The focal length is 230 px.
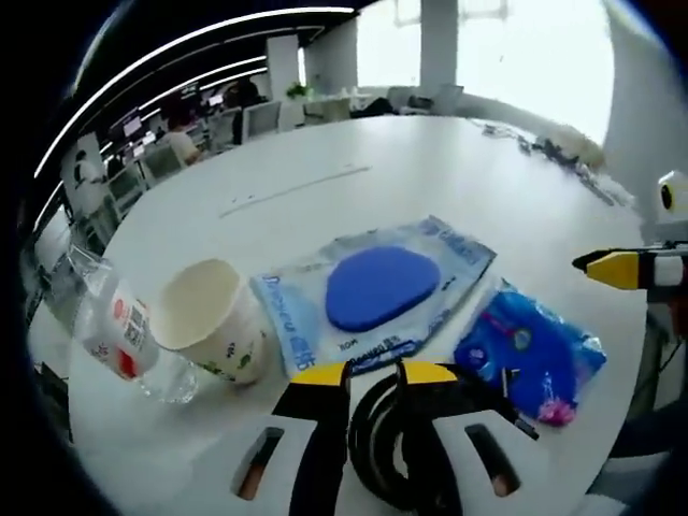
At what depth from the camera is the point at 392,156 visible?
0.479 metres

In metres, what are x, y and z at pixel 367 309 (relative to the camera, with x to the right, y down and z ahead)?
(0.001, 0.036, 0.184)

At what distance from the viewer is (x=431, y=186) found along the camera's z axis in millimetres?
365

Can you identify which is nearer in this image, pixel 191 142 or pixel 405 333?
pixel 405 333

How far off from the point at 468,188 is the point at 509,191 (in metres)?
0.095

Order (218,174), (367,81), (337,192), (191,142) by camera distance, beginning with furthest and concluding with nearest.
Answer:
1. (367,81)
2. (191,142)
3. (218,174)
4. (337,192)

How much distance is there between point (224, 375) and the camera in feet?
0.404

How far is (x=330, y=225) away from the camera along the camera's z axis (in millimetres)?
288

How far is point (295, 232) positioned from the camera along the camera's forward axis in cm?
28.1

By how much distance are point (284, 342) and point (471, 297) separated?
0.171 metres

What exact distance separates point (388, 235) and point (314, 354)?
0.148 metres

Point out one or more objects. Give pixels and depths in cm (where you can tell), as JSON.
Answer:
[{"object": "blue wrapper packet", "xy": [527, 349], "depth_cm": 13.6}, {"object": "thin strip", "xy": [296, 185], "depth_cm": 38.4}, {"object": "white round table", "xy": [323, 161], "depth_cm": 46.8}, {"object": "coiled black cable", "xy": [376, 446]}, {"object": "paper cup", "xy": [210, 317]}, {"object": "clear water bottle", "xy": [113, 340]}]

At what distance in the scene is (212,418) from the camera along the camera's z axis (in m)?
0.120

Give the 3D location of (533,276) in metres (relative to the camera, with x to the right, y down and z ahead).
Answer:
(0.197, 0.014, 0.215)

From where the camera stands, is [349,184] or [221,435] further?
[349,184]

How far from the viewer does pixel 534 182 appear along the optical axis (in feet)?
1.375

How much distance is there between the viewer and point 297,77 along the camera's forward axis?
3.490m

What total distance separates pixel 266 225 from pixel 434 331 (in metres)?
0.257
